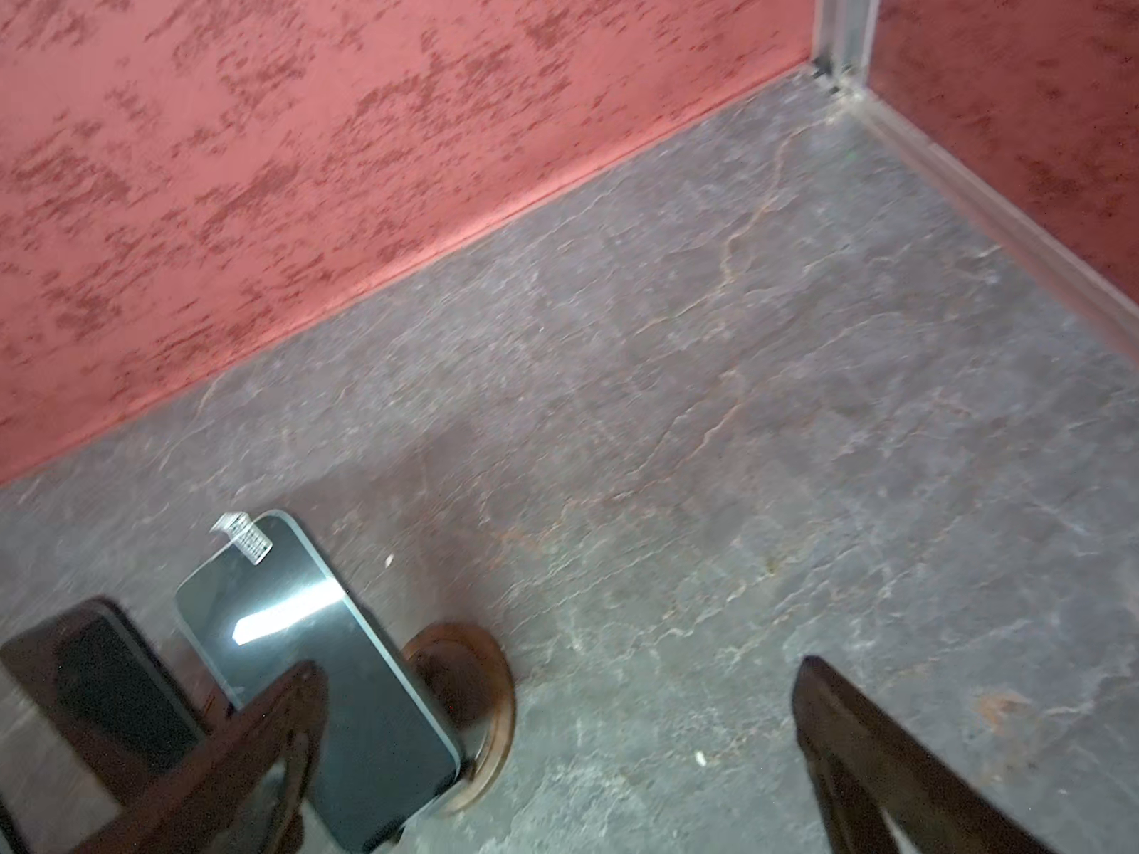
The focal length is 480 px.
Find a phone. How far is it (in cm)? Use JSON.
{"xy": [266, 615], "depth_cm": 22.3}
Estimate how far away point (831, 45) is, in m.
0.437
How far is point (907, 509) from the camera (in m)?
0.253
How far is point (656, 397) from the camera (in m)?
0.334
